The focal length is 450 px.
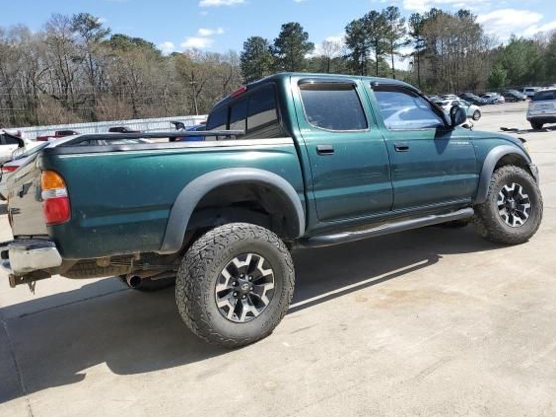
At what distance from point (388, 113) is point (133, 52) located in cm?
6360

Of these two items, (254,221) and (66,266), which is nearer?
(66,266)

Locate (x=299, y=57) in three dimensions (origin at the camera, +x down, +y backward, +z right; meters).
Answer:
(-24.14, -71.80, 3.38)

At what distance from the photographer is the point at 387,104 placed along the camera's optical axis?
4207 mm

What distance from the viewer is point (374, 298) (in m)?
3.78

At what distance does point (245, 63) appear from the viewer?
71649 millimetres

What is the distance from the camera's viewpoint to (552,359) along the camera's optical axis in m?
2.68

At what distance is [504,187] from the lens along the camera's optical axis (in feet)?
15.7

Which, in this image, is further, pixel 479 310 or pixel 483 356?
pixel 479 310

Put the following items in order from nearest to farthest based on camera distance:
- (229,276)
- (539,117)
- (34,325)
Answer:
1. (229,276)
2. (34,325)
3. (539,117)

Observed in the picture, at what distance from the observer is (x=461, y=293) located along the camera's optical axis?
12.2ft

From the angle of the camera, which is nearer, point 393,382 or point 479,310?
point 393,382

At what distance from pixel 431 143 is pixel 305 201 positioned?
158 cm

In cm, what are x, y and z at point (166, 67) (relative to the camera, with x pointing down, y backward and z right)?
(-1975, -6252, -1568)

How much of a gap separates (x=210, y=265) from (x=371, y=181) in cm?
160

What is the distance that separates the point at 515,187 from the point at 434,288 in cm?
179

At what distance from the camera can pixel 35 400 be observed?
2705 millimetres

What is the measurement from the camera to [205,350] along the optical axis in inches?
124

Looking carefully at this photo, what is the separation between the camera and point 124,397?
2.67 metres

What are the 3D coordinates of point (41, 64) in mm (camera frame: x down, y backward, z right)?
(-17156, -52898, -28142)

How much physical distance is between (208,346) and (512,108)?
4535 centimetres

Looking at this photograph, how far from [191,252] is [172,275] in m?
0.69

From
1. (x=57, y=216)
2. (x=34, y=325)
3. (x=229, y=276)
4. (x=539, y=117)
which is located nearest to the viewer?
(x=57, y=216)
